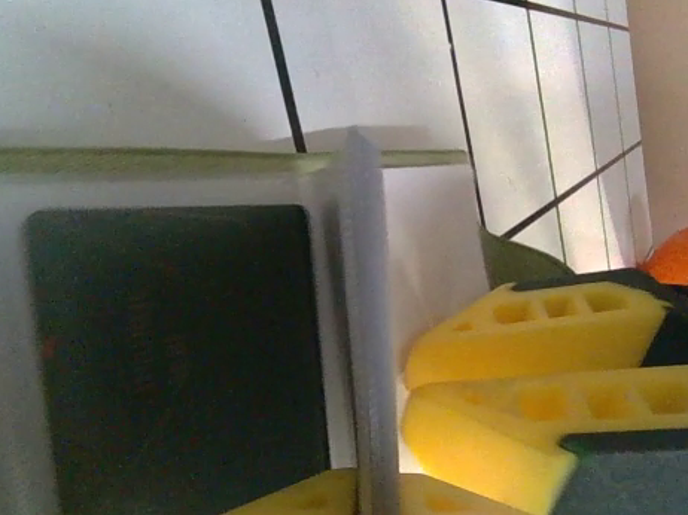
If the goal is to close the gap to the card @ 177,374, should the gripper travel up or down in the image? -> up
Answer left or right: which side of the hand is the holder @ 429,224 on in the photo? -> right
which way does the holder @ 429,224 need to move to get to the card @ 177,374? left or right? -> left
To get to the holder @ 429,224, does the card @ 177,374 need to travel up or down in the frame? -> up
